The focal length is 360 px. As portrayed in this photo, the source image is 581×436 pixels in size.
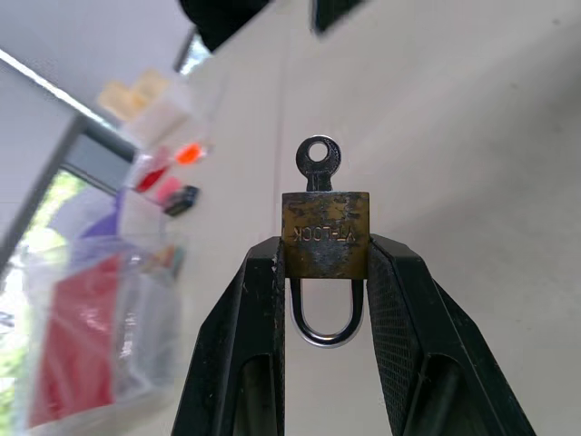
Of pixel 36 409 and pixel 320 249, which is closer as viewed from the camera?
pixel 320 249

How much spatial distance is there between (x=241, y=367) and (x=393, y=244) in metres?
0.047

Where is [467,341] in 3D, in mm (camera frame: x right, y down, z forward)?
(31, 21, 61)

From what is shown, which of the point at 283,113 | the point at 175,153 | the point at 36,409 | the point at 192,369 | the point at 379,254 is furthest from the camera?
the point at 175,153

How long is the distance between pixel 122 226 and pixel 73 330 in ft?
0.464

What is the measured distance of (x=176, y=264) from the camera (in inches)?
15.23

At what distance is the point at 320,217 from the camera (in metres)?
0.098

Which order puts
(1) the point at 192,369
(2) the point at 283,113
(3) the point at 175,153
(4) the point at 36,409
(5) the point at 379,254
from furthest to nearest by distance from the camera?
(3) the point at 175,153 → (2) the point at 283,113 → (4) the point at 36,409 → (5) the point at 379,254 → (1) the point at 192,369

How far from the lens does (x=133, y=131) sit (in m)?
0.697

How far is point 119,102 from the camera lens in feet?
2.230

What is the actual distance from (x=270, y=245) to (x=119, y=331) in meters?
0.266

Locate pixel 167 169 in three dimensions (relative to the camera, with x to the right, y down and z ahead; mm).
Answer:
(-198, -81, 576)

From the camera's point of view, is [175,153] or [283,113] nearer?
[283,113]

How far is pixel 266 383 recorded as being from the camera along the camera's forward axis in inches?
2.39

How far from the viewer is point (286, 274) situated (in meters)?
0.099

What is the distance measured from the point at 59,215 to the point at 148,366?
28.1cm

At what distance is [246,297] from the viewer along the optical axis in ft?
0.227

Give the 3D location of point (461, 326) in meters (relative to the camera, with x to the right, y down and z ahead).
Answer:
(0.031, 0.019, 0.064)

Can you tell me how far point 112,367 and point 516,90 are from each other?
350mm

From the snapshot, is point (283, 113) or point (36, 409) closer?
point (36, 409)

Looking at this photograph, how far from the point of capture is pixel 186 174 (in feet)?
1.670

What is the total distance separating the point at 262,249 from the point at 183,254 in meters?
0.325

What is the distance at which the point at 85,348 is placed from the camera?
0.990 ft
